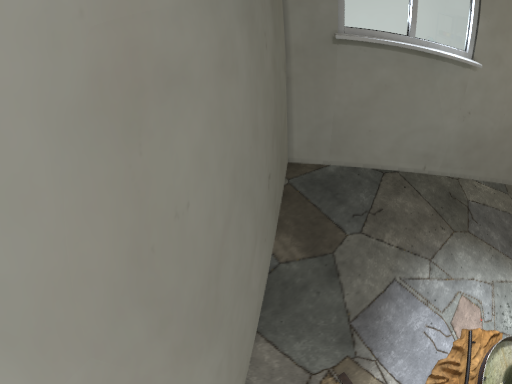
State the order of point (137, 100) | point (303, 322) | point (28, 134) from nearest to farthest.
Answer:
point (28, 134) < point (137, 100) < point (303, 322)

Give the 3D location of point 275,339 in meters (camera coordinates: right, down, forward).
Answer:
(0.109, 0.824, 1.195)

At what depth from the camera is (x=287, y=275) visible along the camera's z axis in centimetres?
149.6

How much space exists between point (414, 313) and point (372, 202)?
98.2 cm

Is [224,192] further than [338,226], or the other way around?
[338,226]

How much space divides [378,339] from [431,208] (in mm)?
1270

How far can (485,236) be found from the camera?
1439 mm

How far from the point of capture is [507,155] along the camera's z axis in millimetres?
1623

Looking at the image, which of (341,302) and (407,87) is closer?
(341,302)

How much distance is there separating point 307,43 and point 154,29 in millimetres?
1695

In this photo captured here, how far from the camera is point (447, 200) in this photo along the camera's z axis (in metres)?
1.80

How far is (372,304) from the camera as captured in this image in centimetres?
127.0

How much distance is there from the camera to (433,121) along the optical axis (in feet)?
5.62

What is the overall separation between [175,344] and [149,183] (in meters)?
0.28

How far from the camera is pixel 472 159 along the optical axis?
1814mm

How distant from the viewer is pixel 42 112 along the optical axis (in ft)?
0.41

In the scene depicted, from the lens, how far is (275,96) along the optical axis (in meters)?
1.28

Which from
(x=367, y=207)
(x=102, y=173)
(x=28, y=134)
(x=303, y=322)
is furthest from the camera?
(x=367, y=207)

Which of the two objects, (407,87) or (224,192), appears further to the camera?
(407,87)

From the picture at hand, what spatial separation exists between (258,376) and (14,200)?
4.452ft

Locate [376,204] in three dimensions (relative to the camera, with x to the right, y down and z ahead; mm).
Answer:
(1001, 104, 1865)

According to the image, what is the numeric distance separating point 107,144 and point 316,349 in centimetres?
137.9

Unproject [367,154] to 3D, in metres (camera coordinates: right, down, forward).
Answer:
(1.047, -0.352, 2.119)
